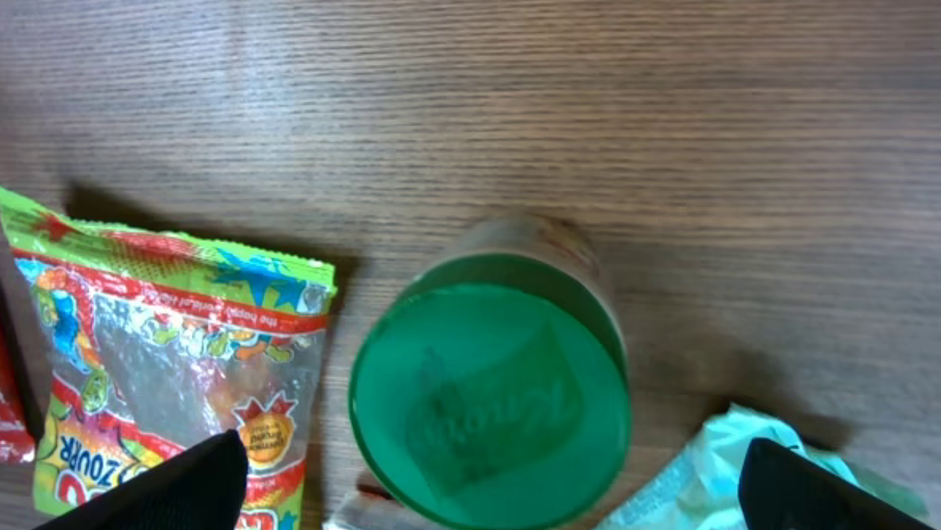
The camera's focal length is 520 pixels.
Whether the small red snack packet at (18, 440) is to the gripper's right.
1: Yes 2: No
Answer:
2: No
From the tips of the fingers, how far forward along the approach axis is the small red snack packet at (18, 440)?
1: 2.4 cm 2: 12.1 cm 3: 7.1 cm 4: 4.1 cm
Answer:
2: 12.1 cm
